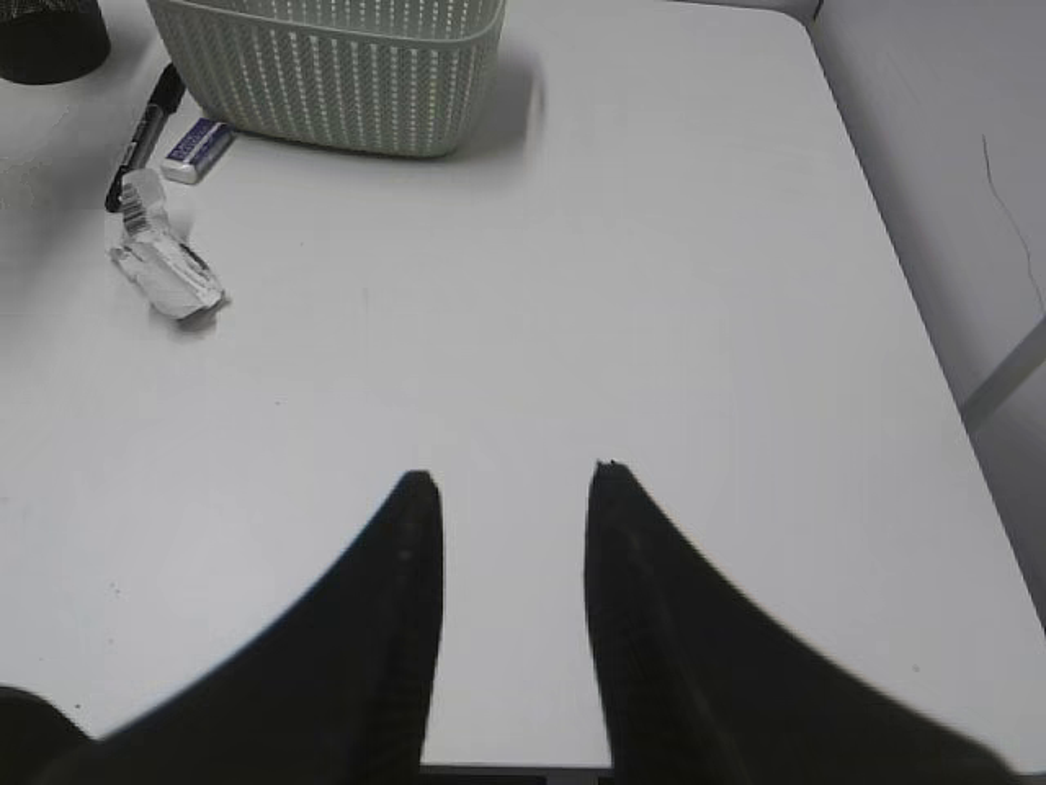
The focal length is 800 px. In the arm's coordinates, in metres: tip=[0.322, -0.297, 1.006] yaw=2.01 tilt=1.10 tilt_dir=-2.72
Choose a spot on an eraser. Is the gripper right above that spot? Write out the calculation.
Eraser: at (205, 143)
Where the gripper would land: below the image
Gap right in the image ≈ -0.176 m
Gap up in the image ≈ 0.357 m
Image right, in the arm's axes = (cos(yaw), sin(yaw)) = (cos(2.01), sin(2.01)) = (-0.425, 0.905)
Image up, in the arm's axes = (-sin(yaw), cos(yaw)) = (-0.905, -0.425)
Move = gap right · image right + gap up · image up = -0.176 · (-0.425, 0.905) + 0.357 · (-0.905, -0.425) = (-0.248, -0.311) m
Target = tip + move = (0.322, -0.297) + (-0.248, -0.311) = (0.074, -0.608) m
Length of the move = √((-0.248)² + (-0.311)²) = 0.398 m
Lined up (within 0.02 m)? 0.398 ≥ 0.02, so no
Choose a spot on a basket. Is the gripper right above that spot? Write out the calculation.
Basket: at (386, 77)
Where the gripper would land: below the image
Gap right in the image ≈ -0.064 m
Gap up in the image ≈ 0.356 m
Image right, in the arm's axes = (cos(yaw), sin(yaw)) = (cos(2.01), sin(2.01)) = (-0.425, 0.905)
Image up, in the arm's axes = (-sin(yaw), cos(yaw)) = (-0.905, -0.425)
Move = gap right · image right + gap up · image up = -0.064 · (-0.425, 0.905) + 0.356 · (-0.905, -0.425) = (-0.295, -0.209) m
Target = tip + move = (0.322, -0.297) + (-0.295, -0.209) = (0.027, -0.506) m
Length of the move = √((-0.295)² + (-0.209)²) = 0.362 m
Lined up (within 0.02 m)? 0.362 ≥ 0.02, so no
